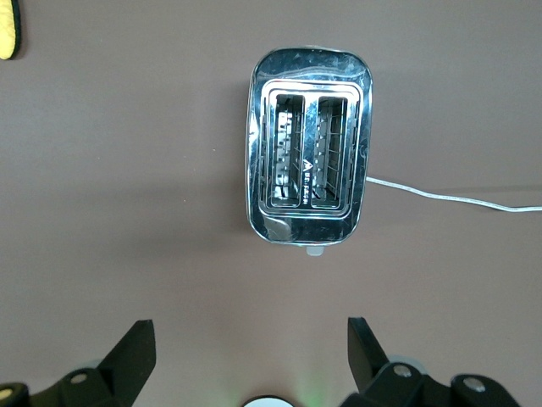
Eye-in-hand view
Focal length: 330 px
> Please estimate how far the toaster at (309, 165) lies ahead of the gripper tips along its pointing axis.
264 mm.
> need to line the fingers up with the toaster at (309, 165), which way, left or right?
Right.
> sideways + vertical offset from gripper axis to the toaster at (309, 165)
60 mm to the right, then 79 mm up.
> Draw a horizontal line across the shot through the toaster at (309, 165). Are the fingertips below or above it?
Below.
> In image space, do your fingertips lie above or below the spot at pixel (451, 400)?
Above.
